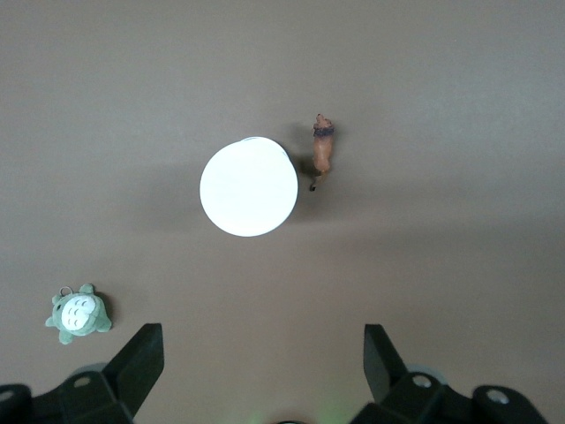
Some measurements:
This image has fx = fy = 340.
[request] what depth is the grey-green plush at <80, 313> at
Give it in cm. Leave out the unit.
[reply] 62.4
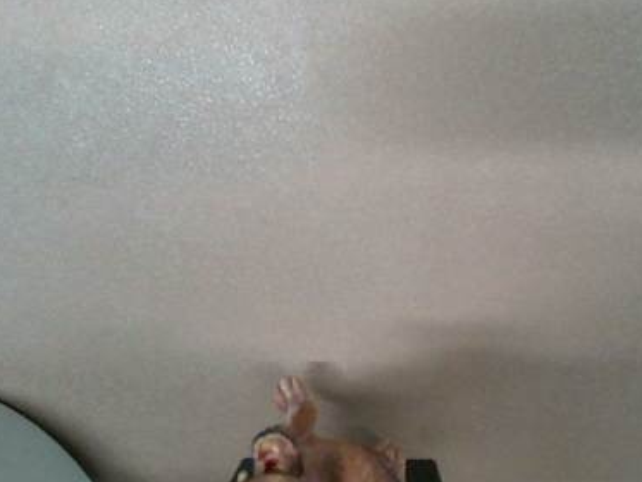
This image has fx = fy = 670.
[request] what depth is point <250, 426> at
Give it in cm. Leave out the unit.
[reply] 18.8
